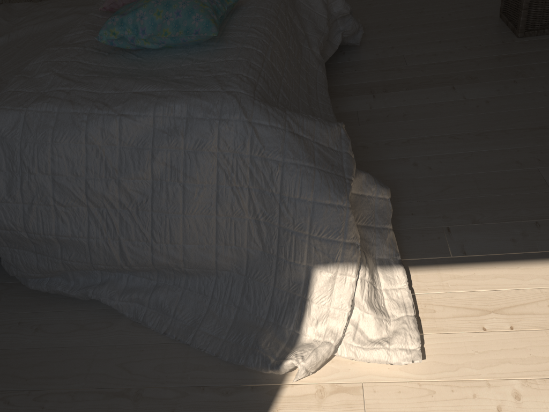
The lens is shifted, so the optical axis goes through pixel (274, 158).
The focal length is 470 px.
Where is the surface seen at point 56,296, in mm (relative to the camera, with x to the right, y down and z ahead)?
(-633, 402, 1375)

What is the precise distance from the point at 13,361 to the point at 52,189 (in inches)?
18.4

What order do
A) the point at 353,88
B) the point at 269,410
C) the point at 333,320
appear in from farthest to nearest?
the point at 353,88, the point at 333,320, the point at 269,410

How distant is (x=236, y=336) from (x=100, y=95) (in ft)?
2.25

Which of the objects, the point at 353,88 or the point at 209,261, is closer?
the point at 209,261

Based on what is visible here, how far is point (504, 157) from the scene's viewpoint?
5.08 feet

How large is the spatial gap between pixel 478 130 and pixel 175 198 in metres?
1.12

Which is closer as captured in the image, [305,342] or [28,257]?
[305,342]

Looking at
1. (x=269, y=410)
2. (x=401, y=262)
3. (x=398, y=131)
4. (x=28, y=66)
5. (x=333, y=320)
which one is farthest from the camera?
(x=398, y=131)

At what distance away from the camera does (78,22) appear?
164 cm

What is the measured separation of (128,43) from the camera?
4.62 feet

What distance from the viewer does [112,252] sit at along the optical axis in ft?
3.93

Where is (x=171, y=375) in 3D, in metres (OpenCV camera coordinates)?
(-0.24, 0.51, 1.12)

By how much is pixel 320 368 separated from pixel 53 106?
89 cm

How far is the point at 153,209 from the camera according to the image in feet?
3.83

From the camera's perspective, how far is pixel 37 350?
1238 millimetres

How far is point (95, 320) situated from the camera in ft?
4.22

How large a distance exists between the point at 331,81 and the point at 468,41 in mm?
704

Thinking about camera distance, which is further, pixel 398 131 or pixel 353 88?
pixel 353 88

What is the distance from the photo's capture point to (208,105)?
1125 mm

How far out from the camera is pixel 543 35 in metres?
2.17

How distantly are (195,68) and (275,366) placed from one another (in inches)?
30.1

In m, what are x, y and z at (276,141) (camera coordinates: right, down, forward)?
(0.00, -0.04, 1.10)
